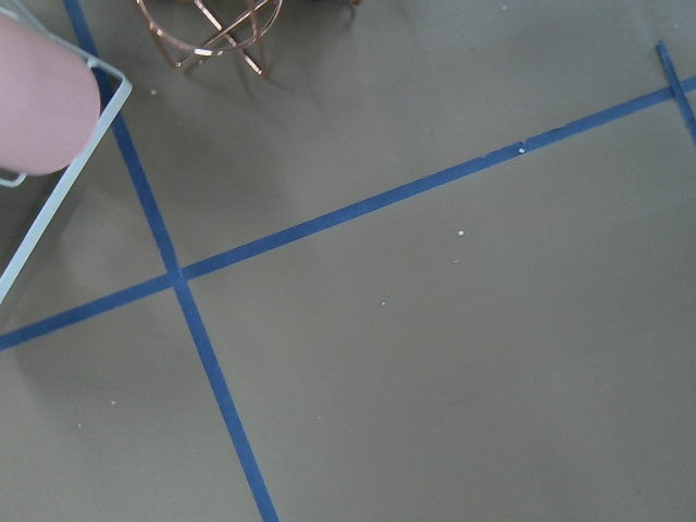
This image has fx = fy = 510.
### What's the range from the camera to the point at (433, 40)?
0.371 m

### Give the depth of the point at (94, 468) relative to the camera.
0.328 m

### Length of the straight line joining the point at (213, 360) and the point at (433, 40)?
0.277 m

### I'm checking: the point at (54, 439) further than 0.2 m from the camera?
Yes

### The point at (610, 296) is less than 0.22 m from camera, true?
No

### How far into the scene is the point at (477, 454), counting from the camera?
0.354 m

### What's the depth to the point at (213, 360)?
0.340 m

